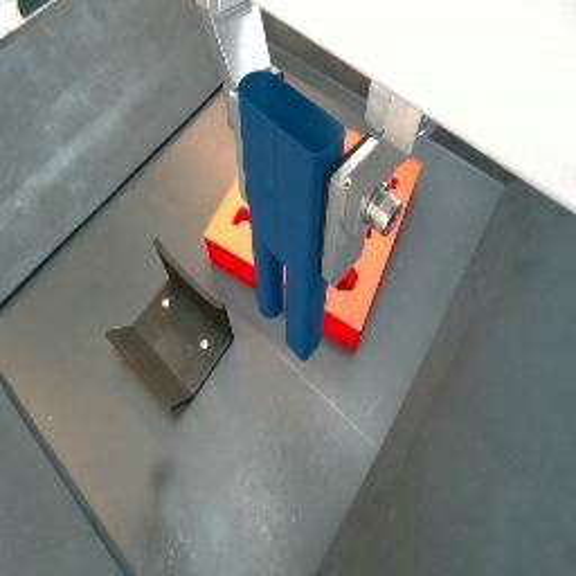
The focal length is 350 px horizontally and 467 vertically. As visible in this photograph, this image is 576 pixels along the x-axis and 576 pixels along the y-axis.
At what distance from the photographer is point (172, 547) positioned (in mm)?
380

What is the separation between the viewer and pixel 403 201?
19.08 inches

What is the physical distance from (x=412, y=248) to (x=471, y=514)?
28.9cm

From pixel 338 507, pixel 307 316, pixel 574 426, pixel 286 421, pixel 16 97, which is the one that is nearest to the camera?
pixel 307 316

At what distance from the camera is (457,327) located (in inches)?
17.23

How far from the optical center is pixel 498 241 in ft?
1.59

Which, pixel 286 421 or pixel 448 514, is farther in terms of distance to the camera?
pixel 286 421

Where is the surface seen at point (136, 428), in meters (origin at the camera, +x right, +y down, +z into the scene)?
(-0.179, 0.130, 0.430)

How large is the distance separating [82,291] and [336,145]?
0.51 metres

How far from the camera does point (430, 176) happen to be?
56.4 centimetres

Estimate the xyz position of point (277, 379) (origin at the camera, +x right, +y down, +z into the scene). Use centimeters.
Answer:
(-0.4, 8.7, 44.7)

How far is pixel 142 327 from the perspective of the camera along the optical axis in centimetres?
47.3

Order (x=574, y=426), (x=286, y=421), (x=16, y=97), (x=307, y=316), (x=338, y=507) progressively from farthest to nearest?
(x=16, y=97) → (x=286, y=421) → (x=338, y=507) → (x=574, y=426) → (x=307, y=316)

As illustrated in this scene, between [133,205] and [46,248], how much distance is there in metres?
0.13

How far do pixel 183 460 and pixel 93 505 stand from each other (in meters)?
0.11

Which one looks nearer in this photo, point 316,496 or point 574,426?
point 574,426

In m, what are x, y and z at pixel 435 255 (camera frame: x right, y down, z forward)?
(0.224, -0.036, 0.508)

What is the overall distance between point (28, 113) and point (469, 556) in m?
0.67

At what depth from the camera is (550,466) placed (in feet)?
0.92

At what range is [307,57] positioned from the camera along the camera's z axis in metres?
0.68

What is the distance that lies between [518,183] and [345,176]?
55.7 cm

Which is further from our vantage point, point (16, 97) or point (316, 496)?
point (16, 97)

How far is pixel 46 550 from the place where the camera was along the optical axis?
348mm
